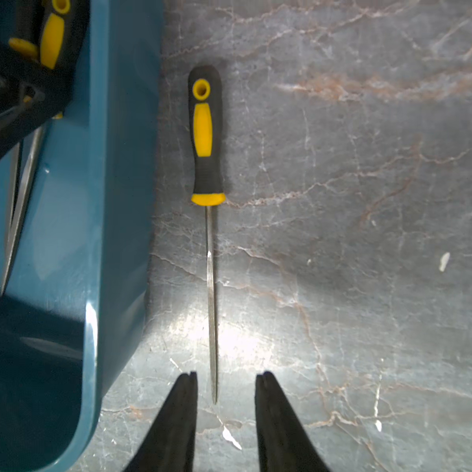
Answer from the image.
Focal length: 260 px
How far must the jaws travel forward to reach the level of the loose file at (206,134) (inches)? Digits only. 2.8
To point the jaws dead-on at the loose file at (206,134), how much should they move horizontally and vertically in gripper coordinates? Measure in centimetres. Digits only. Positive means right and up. (-1.1, 7.1)
